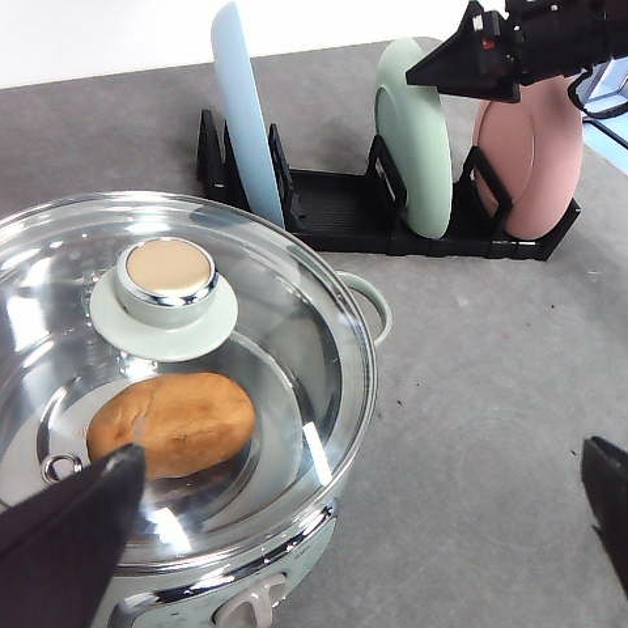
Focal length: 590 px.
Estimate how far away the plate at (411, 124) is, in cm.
56.6
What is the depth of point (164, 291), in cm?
28.0
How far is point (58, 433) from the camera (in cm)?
38.7
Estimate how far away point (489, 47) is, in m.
0.47
